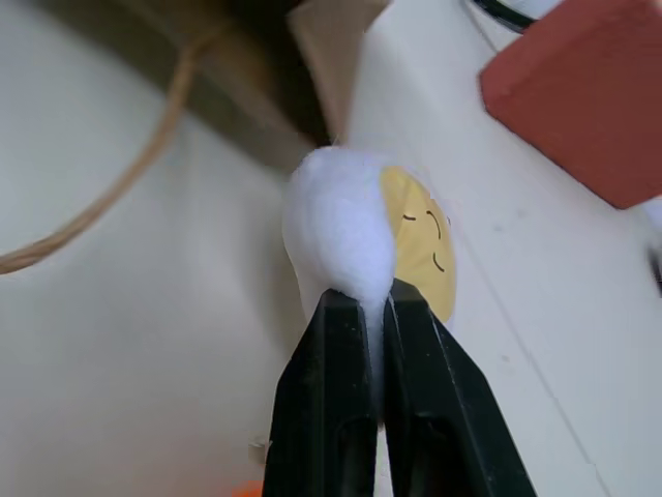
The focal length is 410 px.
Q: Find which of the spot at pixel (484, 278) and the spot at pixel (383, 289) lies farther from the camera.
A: spot at pixel (484, 278)
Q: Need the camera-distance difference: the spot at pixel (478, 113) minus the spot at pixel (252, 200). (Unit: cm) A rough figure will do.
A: 18
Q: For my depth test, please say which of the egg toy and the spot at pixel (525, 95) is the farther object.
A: spot at pixel (525, 95)
